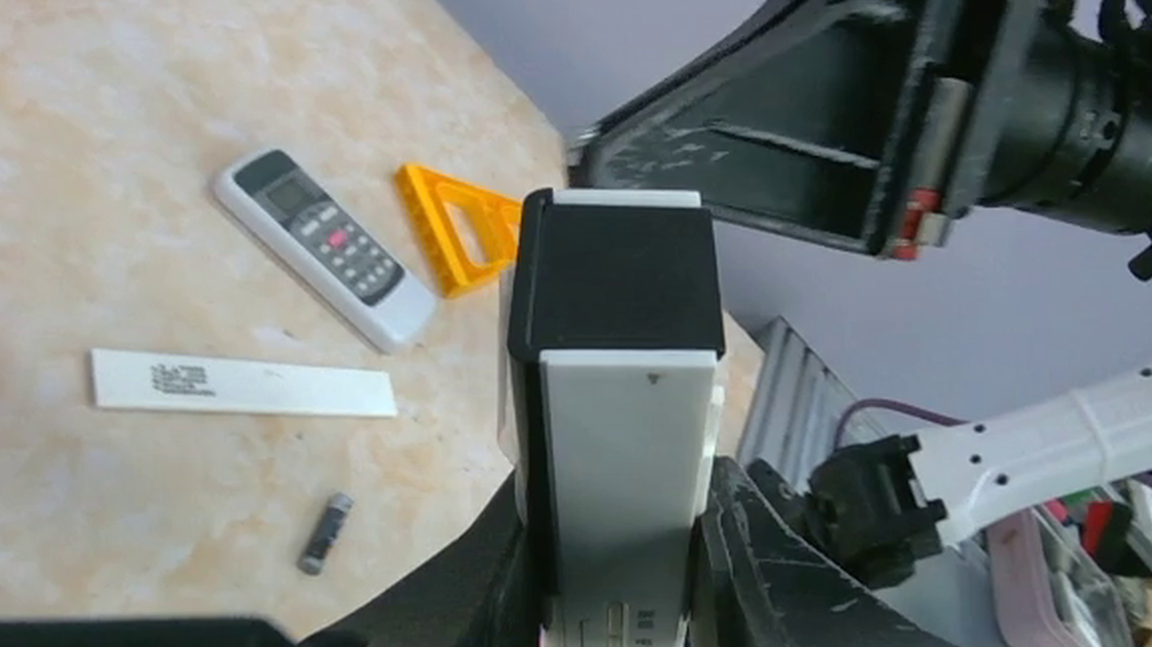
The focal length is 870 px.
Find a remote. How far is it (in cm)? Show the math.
Location: (290, 214)
Edge pixels: (240, 163), (415, 335)
Size in pixels = √((415 − 240)² + (335 − 163)²) = 245 px
True size ≈ 13.3 cm
Distance = focal length × true size ÷ size in pixels = 870 × 13.3 ÷ 245 = 47.2 cm
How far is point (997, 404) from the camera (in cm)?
86.7
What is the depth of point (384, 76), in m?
0.626
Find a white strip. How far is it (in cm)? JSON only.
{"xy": [142, 380], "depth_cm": 38.5}
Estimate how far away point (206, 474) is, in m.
0.389
